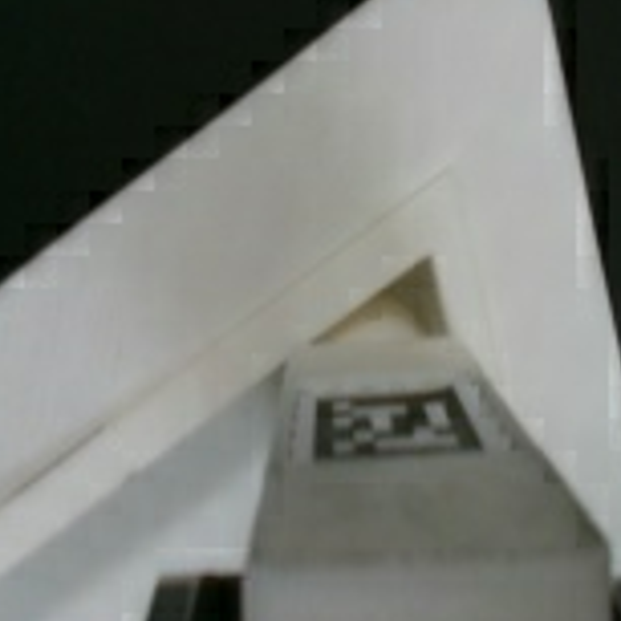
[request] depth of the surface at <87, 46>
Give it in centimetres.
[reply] 14.0cm
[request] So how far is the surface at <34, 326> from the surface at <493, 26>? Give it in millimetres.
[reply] 86mm
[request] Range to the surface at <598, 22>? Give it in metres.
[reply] 0.132m
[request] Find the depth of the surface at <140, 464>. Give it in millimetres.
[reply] 122mm
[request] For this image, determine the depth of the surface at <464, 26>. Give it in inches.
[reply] 4.2in
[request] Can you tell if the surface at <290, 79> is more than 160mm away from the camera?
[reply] no
